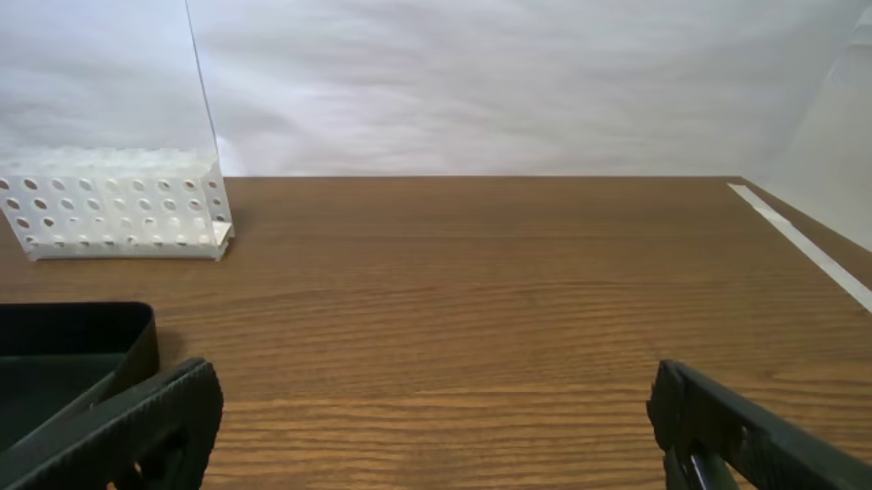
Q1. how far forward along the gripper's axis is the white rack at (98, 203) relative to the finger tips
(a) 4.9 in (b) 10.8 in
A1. b

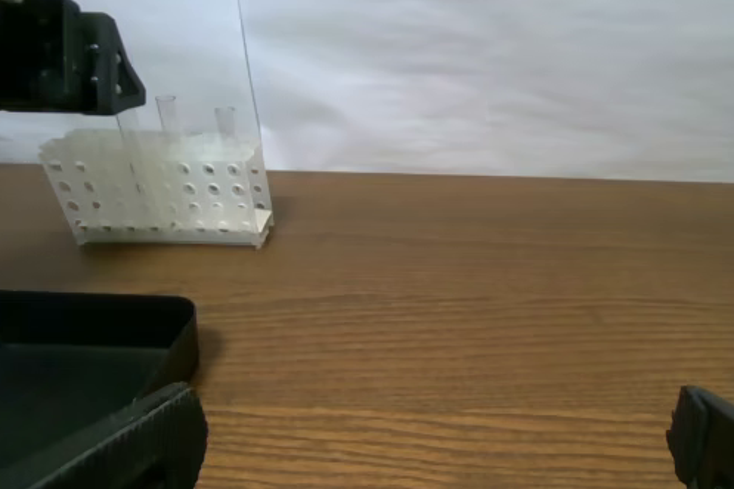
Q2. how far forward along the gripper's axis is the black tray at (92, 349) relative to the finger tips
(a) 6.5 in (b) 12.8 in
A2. a

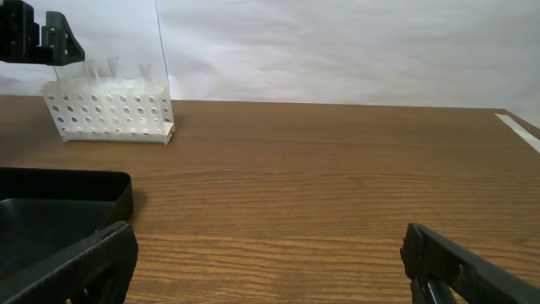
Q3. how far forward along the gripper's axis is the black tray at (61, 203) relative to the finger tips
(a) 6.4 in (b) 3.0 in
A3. a

